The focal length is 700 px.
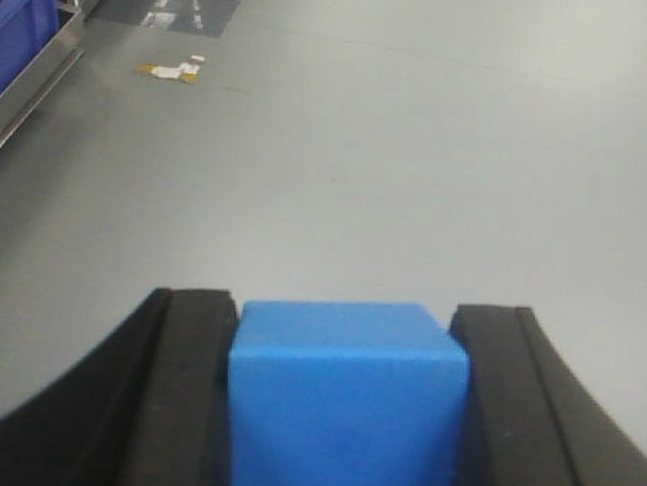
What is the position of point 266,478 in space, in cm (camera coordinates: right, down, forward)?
(-0.9, 3.7, 11.3)

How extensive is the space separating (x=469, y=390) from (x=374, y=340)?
0.02 meters

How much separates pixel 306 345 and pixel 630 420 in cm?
113.4

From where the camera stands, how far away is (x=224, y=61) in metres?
1.65

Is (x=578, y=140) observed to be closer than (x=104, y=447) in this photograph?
No

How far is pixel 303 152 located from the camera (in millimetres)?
1453

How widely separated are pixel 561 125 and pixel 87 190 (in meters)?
1.00

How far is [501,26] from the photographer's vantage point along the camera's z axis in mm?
1760

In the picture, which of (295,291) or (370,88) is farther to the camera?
(370,88)

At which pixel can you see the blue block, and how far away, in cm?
[347, 428], 11.0 cm

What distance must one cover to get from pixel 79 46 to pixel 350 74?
596 millimetres

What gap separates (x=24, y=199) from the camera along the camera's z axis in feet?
4.43

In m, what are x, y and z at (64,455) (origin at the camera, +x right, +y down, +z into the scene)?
(-0.028, 0.023, 0.078)

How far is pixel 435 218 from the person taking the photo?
134.4cm

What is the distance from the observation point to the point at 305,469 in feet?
0.36

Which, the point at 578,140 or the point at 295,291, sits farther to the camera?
the point at 578,140

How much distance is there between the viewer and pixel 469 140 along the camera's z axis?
148.6cm

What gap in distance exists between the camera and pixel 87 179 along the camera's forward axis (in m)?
1.39
